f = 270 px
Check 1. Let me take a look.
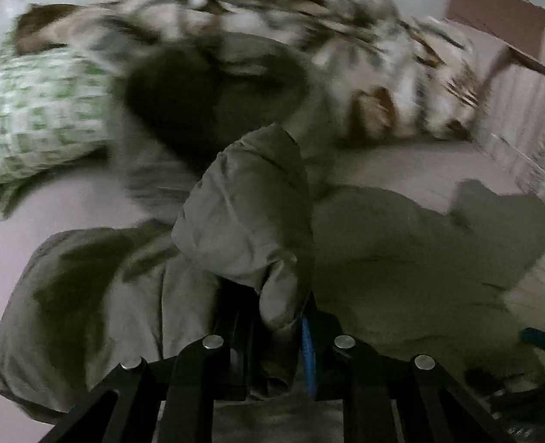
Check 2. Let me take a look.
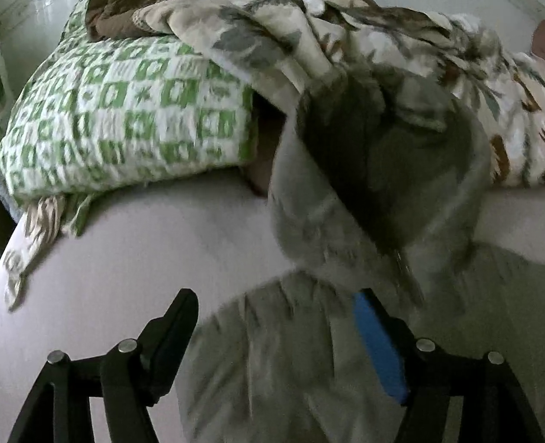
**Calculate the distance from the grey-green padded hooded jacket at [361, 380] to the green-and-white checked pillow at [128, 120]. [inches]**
13.7

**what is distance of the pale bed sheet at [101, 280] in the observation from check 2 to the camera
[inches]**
11.7

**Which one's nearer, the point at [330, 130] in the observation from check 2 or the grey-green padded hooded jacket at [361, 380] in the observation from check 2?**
grey-green padded hooded jacket at [361, 380] in the observation from check 2

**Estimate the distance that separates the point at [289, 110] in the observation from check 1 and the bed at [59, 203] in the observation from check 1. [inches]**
15.1

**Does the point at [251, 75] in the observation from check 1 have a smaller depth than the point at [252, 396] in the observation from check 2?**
No.

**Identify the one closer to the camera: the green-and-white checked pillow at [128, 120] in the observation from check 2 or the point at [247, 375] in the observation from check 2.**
point at [247, 375] in the observation from check 2

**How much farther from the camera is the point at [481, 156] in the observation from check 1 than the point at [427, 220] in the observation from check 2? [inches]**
9.4

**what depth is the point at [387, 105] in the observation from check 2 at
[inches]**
9.4

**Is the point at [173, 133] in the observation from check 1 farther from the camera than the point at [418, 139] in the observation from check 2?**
Yes.

